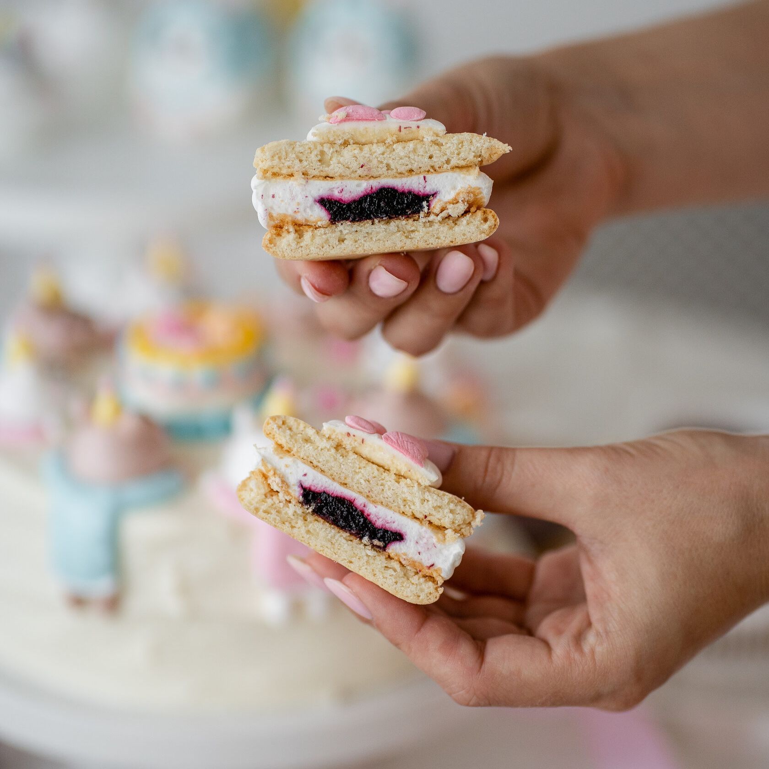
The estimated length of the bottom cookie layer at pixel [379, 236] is 2.3 inches.
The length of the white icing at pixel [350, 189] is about 2.3 inches.
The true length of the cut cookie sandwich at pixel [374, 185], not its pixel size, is 2.3 inches.
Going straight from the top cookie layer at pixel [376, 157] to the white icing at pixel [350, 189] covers 0.4 inches.
